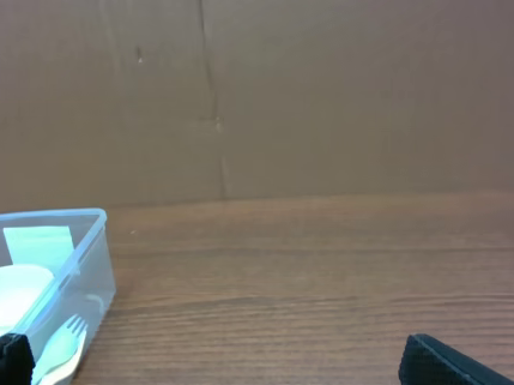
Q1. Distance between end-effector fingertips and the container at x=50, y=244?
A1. The distance from the fingertips to the container is 38.7 centimeters.

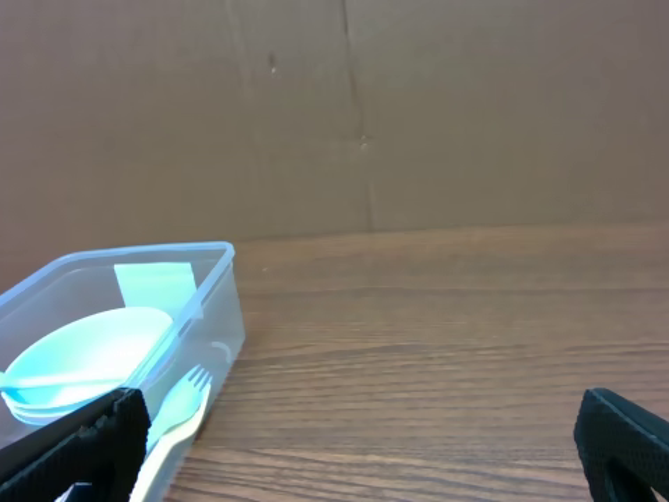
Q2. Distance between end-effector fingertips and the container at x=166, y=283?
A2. The distance from the fingertips to the container is 38.9 centimeters.

